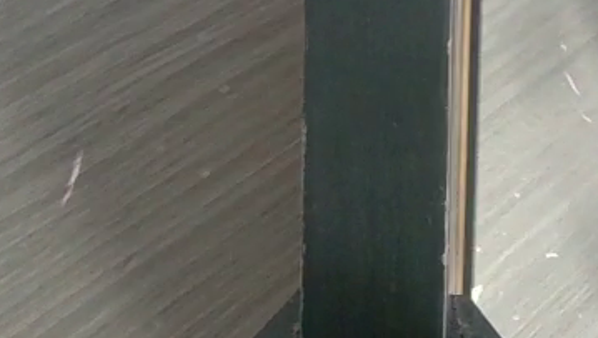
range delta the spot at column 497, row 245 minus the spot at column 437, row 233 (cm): 34.7
